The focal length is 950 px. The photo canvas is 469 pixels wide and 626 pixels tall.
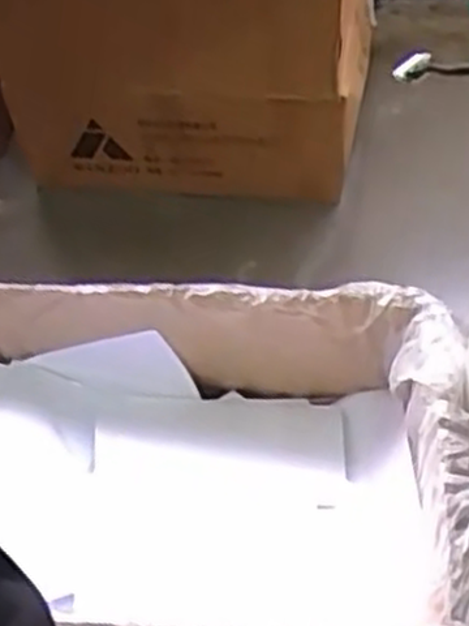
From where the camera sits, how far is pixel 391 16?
1943mm

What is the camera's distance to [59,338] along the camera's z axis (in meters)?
0.960

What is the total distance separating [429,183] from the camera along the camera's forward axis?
1642 mm

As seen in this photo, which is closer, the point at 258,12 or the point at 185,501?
the point at 185,501

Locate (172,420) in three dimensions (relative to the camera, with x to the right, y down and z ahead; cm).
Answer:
(-6.4, 11.1, 98.6)

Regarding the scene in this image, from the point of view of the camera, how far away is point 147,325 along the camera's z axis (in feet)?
3.059

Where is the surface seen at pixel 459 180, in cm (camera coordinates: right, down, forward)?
(37.9, -22.2, 159.4)

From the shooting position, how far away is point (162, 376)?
3.186 ft

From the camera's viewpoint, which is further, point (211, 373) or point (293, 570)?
point (211, 373)

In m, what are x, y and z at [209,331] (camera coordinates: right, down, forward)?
(-0.024, 0.019, 0.923)

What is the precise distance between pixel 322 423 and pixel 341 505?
10.5 centimetres

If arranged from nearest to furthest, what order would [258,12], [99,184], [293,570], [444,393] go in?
[444,393]
[293,570]
[258,12]
[99,184]

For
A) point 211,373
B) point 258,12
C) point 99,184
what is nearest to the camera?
point 211,373

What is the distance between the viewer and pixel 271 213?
1540 millimetres

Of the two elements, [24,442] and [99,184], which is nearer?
[24,442]

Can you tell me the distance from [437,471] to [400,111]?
100.0 centimetres

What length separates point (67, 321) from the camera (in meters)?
0.942

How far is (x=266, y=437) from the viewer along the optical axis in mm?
975

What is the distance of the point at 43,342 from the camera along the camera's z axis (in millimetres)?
965

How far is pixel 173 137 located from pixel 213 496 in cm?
72.4

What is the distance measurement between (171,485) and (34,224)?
2.431 ft

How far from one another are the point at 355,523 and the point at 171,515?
0.181 m

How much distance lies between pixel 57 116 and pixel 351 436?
0.818 meters
